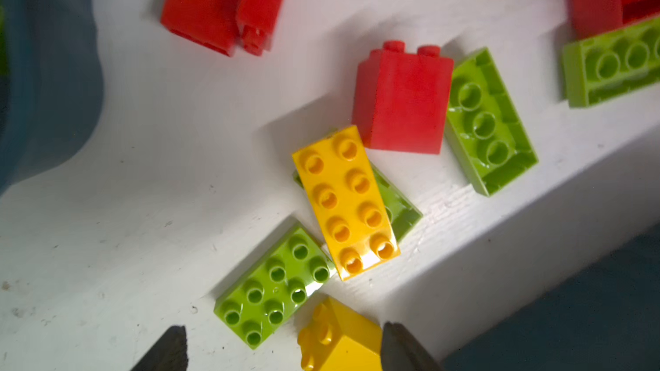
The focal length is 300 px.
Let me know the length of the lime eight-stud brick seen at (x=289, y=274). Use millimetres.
Roughly 61mm.
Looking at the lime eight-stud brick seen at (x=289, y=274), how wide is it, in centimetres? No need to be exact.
Roughly 3cm.
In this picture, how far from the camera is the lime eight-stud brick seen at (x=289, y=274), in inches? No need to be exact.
Roughly 6in.
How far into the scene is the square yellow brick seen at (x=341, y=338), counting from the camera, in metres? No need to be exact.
Roughly 0.14m.
